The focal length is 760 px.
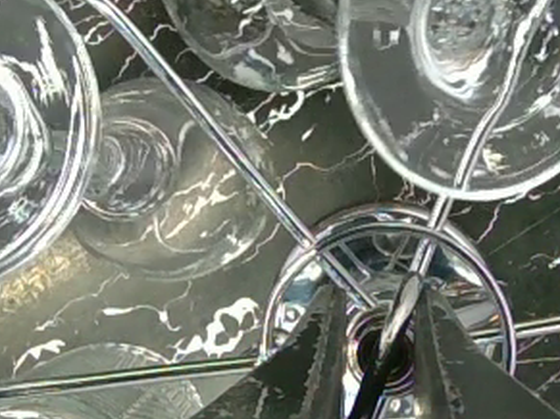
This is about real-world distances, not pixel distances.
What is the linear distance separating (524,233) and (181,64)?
0.25 m

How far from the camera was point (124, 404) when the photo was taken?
50.1 centimetres

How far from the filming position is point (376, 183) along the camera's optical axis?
1.615 ft

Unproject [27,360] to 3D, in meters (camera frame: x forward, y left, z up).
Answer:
(0.514, 0.160, -0.098)

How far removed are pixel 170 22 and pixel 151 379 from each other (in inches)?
9.31

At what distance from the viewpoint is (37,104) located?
0.15 meters

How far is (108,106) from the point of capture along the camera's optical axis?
521mm

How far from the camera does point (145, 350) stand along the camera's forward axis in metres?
0.50

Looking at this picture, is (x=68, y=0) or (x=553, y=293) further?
(x=68, y=0)

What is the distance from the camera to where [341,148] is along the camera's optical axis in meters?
0.50

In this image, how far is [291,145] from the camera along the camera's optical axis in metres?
0.50

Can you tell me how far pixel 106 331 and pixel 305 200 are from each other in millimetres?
153

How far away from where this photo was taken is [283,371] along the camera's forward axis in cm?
10.0

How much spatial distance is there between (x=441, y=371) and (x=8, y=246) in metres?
0.09

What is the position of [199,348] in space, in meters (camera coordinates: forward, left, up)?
(0.499, 0.050, -0.090)

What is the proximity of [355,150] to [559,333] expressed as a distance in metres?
0.18

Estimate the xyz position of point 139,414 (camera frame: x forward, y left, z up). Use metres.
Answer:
(0.500, 0.088, -0.131)

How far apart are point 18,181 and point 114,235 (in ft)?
1.20

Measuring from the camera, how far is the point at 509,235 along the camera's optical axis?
47.6 centimetres

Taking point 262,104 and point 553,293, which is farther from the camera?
point 262,104
